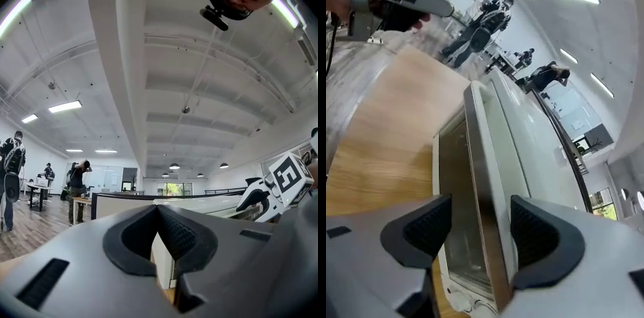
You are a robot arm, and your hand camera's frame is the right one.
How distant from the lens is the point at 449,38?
2464 mm

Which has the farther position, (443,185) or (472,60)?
(472,60)

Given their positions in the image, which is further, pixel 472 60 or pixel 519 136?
pixel 472 60

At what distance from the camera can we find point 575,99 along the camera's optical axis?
4107mm

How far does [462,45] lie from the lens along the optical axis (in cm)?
178.5

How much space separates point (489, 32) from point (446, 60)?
104.4cm

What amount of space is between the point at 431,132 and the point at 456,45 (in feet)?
8.286

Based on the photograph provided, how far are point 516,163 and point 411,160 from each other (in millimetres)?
284

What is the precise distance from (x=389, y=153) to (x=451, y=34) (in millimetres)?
4676

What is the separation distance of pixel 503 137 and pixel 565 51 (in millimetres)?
6620

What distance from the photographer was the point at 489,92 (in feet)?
0.440

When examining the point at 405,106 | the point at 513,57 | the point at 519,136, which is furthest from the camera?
the point at 513,57

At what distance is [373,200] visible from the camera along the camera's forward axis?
0.205 m

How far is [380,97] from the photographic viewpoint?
0.866ft

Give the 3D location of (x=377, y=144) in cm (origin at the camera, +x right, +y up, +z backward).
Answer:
(-25.8, 2.6, -23.9)

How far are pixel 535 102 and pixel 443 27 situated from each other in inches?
179.55

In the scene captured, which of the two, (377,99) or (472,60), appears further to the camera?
(472,60)

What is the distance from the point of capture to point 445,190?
24.6 centimetres

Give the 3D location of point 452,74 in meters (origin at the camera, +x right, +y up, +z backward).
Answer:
(-0.182, 0.466, -0.571)

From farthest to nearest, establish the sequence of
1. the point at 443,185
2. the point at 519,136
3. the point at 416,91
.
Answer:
the point at 416,91
the point at 443,185
the point at 519,136

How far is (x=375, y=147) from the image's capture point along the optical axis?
23.5 cm

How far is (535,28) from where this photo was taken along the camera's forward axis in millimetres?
3360

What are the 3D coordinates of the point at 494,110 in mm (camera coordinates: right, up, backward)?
(12, 56, -136)
